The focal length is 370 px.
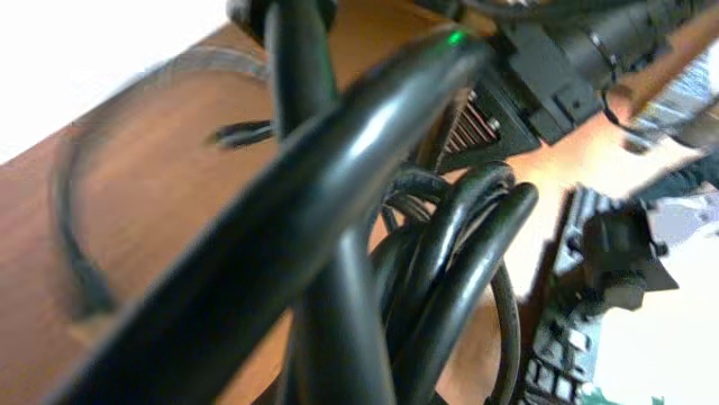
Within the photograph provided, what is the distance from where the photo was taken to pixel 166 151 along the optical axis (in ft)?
1.83

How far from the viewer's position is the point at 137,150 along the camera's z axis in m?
0.55

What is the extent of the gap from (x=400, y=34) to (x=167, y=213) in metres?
0.60

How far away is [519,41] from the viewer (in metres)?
0.17

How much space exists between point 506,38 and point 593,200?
483mm

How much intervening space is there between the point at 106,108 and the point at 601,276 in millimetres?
735

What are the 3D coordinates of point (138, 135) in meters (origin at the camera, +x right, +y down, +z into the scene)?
(-0.348, -0.106, 0.569)

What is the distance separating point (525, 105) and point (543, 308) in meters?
0.34

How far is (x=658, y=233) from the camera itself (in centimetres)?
32.4

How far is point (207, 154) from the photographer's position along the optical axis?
55.9cm

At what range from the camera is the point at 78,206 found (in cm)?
49.0

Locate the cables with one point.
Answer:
[451,259]

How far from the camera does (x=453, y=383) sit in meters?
0.06

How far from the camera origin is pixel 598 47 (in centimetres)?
17.6

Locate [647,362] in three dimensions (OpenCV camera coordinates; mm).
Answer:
(349, 193, 438)

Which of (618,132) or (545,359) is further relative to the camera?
(618,132)

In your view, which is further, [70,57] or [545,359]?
[70,57]

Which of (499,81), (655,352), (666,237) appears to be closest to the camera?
(499,81)
